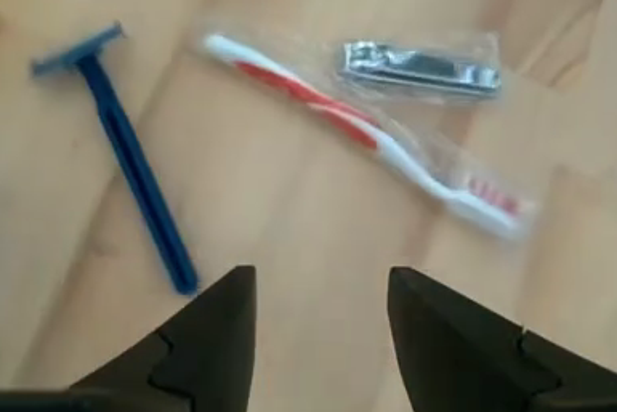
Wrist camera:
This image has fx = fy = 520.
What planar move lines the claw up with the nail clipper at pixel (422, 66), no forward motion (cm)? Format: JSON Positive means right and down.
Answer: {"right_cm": 5.4, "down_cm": -3.4}
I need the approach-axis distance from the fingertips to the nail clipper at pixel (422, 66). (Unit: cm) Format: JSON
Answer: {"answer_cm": 14.5}
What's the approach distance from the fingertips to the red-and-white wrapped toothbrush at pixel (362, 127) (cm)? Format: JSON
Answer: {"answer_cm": 13.2}
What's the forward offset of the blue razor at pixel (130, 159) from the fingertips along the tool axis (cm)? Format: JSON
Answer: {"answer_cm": 10.7}
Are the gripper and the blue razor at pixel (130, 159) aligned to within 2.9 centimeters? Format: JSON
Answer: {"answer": false}
